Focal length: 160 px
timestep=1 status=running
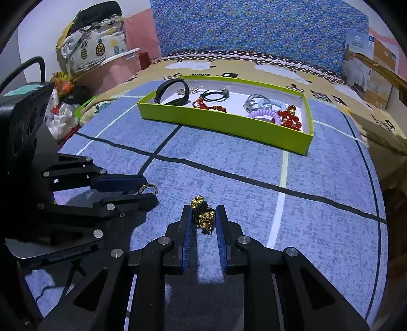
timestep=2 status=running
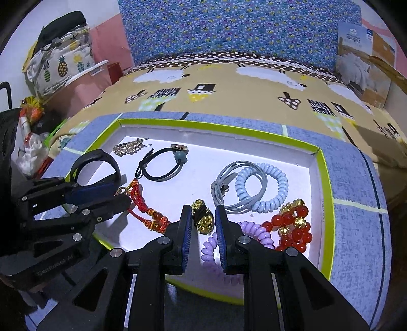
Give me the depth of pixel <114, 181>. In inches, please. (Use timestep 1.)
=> 5.3 inches
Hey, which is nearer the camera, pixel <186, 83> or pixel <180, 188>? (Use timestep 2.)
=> Pixel <180, 188>
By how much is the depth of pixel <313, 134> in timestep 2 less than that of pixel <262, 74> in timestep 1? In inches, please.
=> 17.2 inches
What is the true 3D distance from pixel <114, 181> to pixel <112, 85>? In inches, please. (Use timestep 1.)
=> 42.1 inches
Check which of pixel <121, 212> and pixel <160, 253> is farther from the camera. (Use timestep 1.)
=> Pixel <121, 212>
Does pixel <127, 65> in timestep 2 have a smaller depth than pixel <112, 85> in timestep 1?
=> No
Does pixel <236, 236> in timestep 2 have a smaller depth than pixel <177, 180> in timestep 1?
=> Yes
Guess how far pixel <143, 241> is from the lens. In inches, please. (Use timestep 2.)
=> 4.9 inches
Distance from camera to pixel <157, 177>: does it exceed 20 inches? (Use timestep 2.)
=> No
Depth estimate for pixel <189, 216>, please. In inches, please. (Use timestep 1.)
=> 4.2 inches
